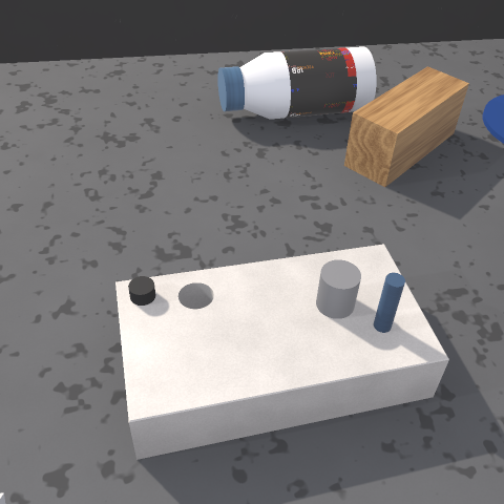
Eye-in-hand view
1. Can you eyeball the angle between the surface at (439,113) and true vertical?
0°
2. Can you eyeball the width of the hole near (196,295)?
0.6 inches
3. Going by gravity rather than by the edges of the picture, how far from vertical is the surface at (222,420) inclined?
0°
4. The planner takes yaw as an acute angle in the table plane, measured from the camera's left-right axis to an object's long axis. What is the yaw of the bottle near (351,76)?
14°
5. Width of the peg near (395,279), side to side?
0.3 inches
